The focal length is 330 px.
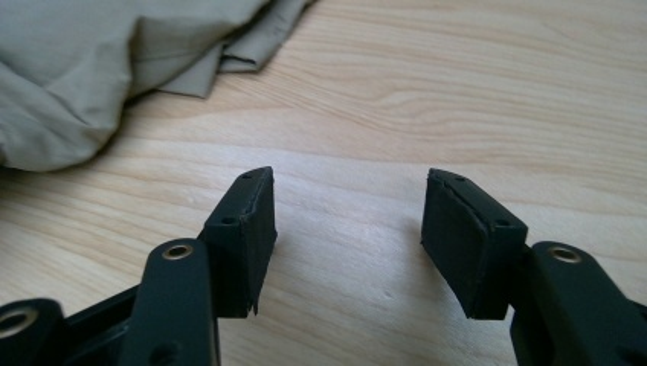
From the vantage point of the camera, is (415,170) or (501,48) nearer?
(415,170)

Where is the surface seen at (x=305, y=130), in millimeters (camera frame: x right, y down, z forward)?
(-7, -21, 136)

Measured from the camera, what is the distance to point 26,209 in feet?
0.398

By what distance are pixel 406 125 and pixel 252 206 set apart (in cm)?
8.4

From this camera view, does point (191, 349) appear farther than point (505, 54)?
No

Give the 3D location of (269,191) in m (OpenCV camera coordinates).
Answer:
(-0.015, 0.002, 0.090)

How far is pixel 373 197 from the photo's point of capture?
11.9 centimetres

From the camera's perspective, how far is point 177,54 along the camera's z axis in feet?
0.465

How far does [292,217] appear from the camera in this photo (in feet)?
0.382

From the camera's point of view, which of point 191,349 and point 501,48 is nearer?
point 191,349

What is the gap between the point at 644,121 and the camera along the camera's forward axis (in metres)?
0.134

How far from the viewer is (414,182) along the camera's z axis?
0.400ft

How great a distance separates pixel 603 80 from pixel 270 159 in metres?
0.150

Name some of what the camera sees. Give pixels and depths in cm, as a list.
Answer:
- cloth (92, 69): 12.6 cm

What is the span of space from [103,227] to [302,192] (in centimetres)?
7.2

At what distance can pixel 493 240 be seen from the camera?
0.065m

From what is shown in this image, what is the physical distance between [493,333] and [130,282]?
0.369 feet

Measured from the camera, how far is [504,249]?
66 millimetres
